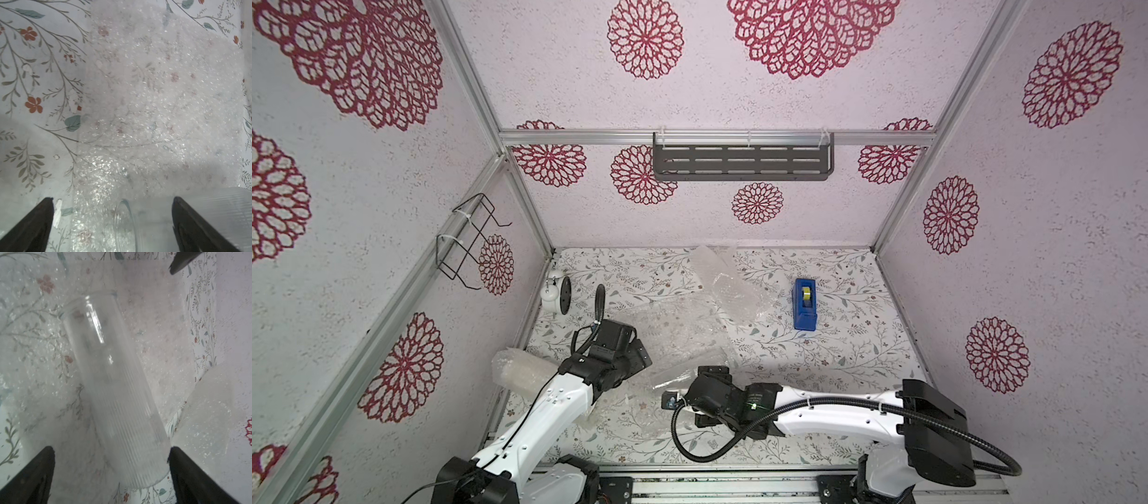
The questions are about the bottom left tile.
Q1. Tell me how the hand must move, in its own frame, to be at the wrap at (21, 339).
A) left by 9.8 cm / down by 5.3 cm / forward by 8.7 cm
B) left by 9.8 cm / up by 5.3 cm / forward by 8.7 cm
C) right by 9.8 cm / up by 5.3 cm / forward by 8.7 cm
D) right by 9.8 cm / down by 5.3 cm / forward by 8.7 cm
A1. B

